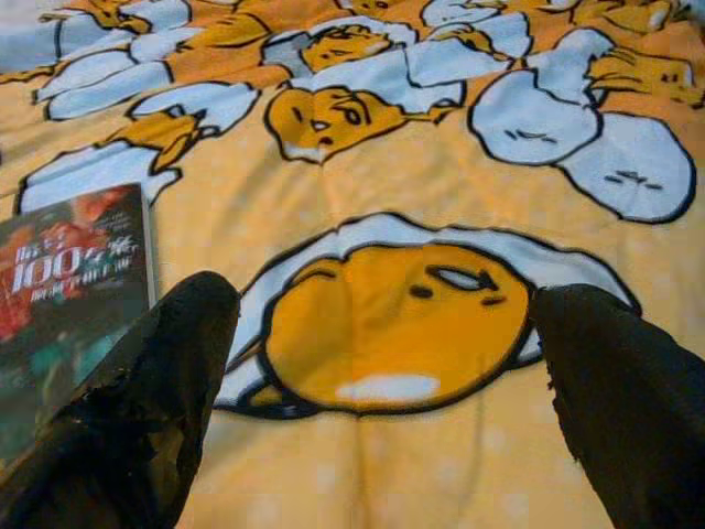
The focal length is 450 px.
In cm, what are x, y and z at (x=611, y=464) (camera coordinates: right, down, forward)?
(4.3, 3.3, 7.4)

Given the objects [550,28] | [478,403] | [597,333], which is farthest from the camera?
[550,28]

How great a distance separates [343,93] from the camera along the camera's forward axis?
433 mm

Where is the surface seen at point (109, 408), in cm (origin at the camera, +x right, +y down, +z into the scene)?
(-3.1, 1.9, 5.8)

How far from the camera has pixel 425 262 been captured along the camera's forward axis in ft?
0.875

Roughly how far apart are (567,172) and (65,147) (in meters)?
0.426

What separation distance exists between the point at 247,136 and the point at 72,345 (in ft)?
0.714

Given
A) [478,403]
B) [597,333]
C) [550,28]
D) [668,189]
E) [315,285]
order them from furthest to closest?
[550,28], [668,189], [315,285], [478,403], [597,333]

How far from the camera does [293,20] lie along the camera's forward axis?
0.615 m

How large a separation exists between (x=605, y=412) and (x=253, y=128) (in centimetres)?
37.4

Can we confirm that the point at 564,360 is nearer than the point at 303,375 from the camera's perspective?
Yes

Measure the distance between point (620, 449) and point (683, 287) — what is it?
242mm

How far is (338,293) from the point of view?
255mm

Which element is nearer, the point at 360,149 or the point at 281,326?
the point at 281,326

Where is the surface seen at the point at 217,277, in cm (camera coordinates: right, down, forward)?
(-2.9, 0.3, 9.7)

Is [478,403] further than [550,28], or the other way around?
[550,28]

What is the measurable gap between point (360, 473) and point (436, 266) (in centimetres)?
12.3

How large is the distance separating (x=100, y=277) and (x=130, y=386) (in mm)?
255

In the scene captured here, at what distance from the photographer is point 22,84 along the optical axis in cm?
53.1

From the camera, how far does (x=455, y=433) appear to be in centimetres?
20.2

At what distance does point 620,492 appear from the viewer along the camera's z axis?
0.072 m

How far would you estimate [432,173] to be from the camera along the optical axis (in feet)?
1.091

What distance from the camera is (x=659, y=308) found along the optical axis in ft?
0.811
